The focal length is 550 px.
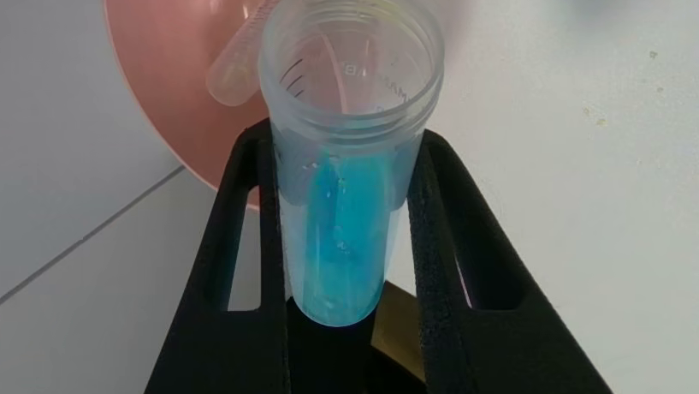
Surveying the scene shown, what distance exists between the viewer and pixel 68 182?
35.6 cm

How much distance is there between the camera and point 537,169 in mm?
270

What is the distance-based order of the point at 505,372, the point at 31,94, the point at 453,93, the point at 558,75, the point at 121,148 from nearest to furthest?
the point at 505,372 → the point at 558,75 → the point at 453,93 → the point at 31,94 → the point at 121,148

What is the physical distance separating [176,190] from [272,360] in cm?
41.2

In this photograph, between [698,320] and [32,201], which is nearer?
[698,320]

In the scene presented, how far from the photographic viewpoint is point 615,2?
209 millimetres

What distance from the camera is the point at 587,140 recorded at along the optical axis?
0.247 m

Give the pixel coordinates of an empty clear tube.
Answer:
(243, 58)

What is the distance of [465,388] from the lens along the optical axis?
0.244ft

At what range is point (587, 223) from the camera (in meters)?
0.274

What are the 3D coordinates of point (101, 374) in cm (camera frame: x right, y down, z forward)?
(-21.1, 15.1, 46.0)

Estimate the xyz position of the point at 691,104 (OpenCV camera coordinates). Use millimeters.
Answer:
(127, -35, 216)

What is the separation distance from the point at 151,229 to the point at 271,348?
405 millimetres

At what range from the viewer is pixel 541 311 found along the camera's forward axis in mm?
80

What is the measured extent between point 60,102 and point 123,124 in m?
0.059

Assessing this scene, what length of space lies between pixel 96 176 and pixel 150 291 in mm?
140

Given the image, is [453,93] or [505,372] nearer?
[505,372]

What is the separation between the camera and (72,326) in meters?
0.409
